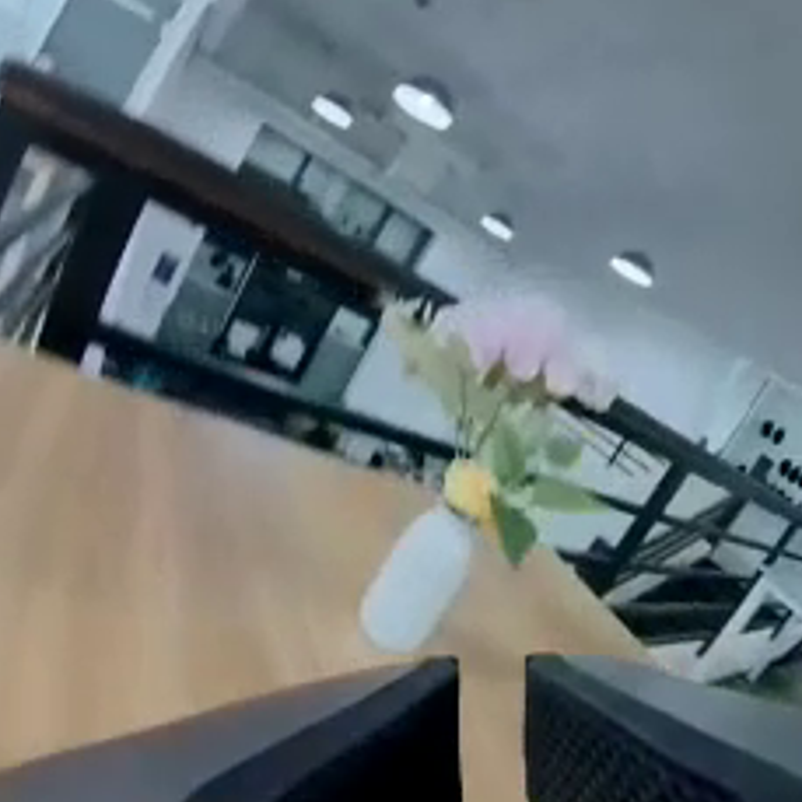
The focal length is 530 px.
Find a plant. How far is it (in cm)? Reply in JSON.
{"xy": [495, 362], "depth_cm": 37.8}
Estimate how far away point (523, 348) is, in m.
0.378
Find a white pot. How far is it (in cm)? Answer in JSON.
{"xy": [425, 569], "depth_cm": 39.4}
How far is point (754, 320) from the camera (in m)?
5.208
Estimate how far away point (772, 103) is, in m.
3.145
